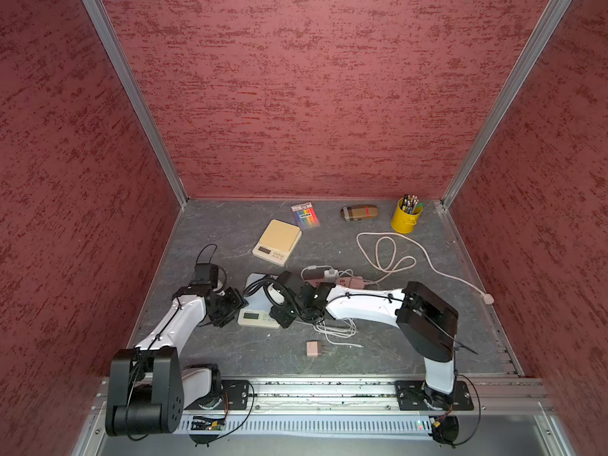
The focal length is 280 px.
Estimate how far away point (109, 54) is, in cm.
79.0
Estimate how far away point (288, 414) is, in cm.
73.3
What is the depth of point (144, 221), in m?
0.973
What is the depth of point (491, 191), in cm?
98.8
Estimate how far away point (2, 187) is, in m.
0.512
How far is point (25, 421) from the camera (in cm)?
55.8
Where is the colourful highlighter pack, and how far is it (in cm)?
(305, 217), 115.6 cm
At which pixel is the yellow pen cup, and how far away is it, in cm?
(407, 211), 102.3 cm
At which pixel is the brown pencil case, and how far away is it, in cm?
(354, 212), 116.1 cm
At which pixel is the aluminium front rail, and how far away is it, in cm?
(271, 396), 76.7 cm
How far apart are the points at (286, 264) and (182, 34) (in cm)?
77.7
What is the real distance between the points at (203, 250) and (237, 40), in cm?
71.5
